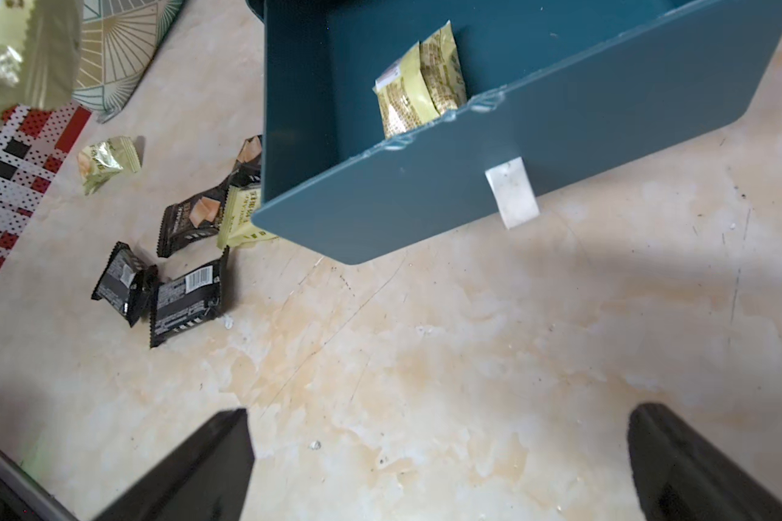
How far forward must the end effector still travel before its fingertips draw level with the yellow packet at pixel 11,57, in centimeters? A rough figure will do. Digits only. 6
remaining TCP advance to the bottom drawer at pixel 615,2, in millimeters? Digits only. 161
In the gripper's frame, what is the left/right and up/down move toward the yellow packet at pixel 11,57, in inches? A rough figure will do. left by 5, up by 3
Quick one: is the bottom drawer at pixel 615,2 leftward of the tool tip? No
